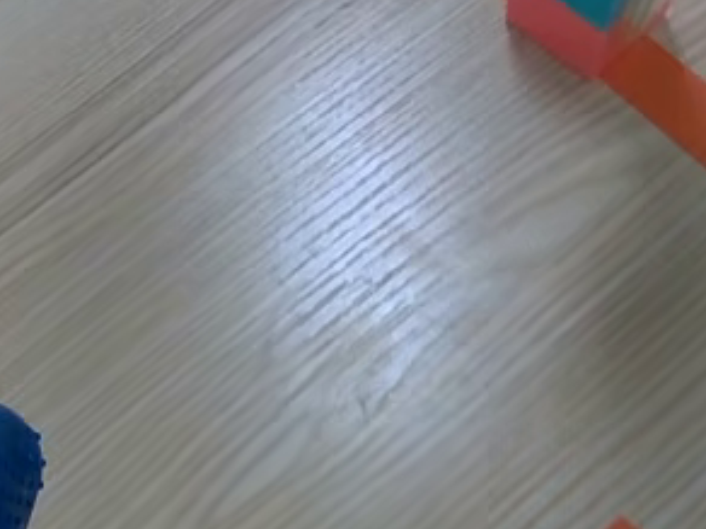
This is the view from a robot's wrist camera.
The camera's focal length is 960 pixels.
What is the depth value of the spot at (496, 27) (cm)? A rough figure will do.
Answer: 28
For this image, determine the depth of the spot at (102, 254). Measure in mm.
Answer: 252
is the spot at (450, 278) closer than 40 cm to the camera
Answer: Yep
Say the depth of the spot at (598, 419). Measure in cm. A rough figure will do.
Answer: 22
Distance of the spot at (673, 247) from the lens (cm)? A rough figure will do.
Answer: 24
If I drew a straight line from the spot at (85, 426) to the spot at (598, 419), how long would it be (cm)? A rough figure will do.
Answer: 12
